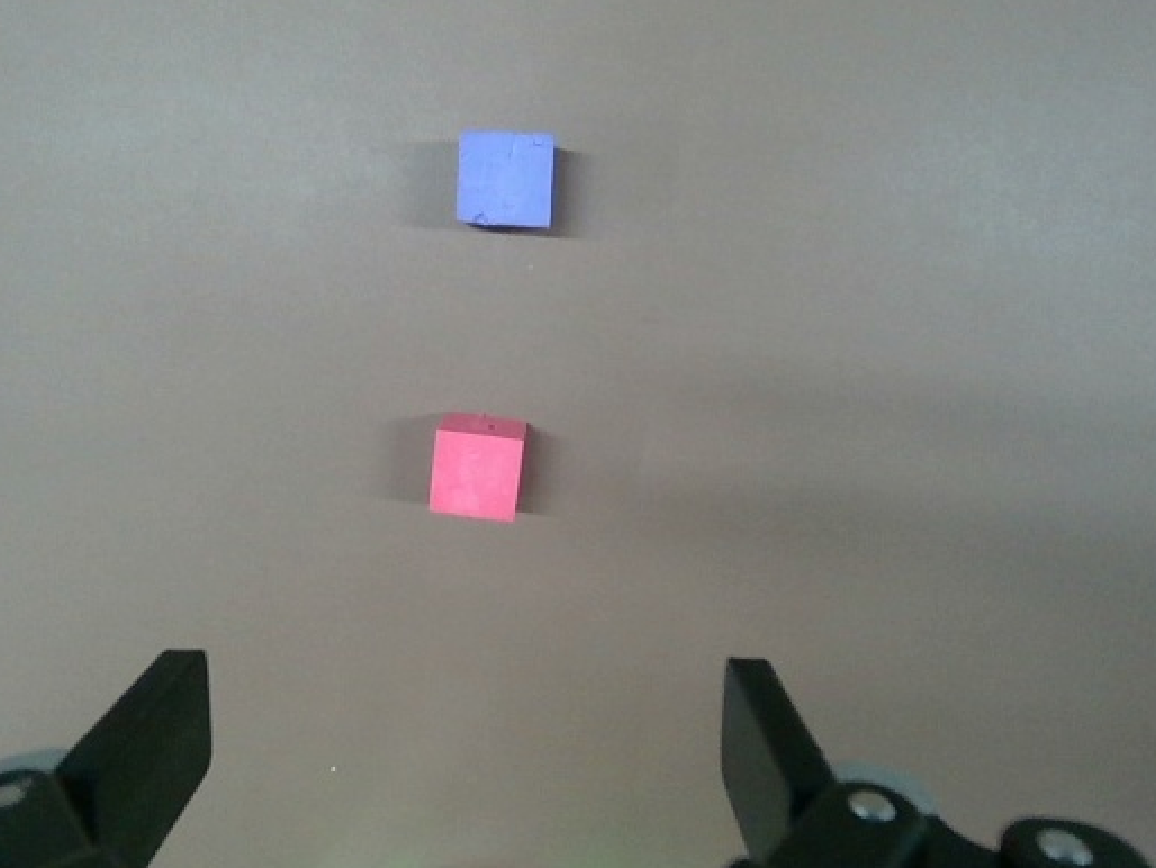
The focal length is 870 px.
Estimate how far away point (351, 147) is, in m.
0.625
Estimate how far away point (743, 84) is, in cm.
61.0
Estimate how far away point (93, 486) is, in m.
0.671
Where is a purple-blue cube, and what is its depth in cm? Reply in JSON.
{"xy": [504, 181], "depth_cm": 56.6}
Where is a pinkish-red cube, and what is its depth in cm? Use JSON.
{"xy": [477, 468], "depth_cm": 59.9}
